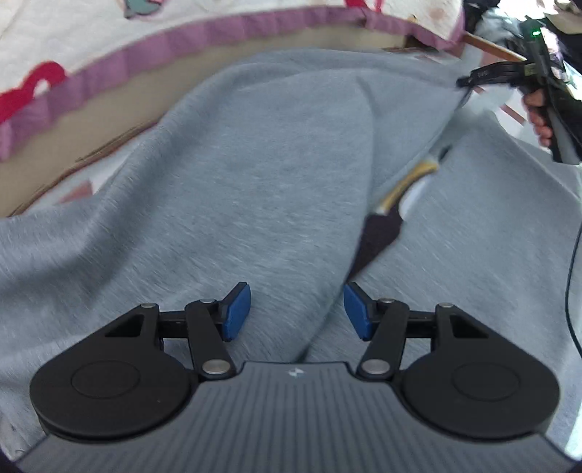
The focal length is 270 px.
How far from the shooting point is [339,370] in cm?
6.1

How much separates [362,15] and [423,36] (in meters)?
0.319

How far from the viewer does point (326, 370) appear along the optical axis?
2.40 inches

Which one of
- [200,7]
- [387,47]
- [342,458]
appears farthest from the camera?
[387,47]

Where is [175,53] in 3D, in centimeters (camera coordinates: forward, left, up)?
(28.9, 16.3, 24.3)

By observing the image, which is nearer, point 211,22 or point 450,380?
point 450,380

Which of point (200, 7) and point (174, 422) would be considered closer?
point (174, 422)

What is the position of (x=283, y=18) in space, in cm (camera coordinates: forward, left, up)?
(33.7, 1.7, 33.8)

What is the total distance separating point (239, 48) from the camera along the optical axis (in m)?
0.341

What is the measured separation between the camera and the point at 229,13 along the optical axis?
0.939 ft

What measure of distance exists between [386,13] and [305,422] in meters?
0.661

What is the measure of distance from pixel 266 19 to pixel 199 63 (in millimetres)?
124

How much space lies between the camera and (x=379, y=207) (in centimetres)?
23.1

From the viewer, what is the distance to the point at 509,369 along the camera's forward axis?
4.8 centimetres

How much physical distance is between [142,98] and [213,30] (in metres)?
0.138

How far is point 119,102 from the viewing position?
0.939 feet

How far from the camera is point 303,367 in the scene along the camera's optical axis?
6.2cm
